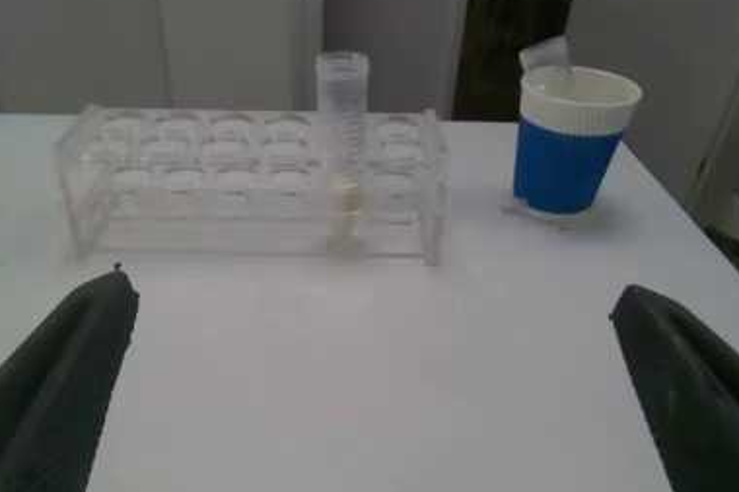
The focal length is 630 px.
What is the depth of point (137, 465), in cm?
28.8
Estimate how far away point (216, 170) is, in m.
0.396
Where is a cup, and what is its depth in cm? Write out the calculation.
Pixel: (580, 105)
Opposite edges: (571, 215), (583, 69)
Size in the image = sqrt((583 - 571)**2 + (215 - 69)**2) = 146 px
Physical size ~ 10.0 cm
Depth = focal length * physical size / size in the image = 630 * 10.0 / 146 = 43.2 cm
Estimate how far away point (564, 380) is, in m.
0.333
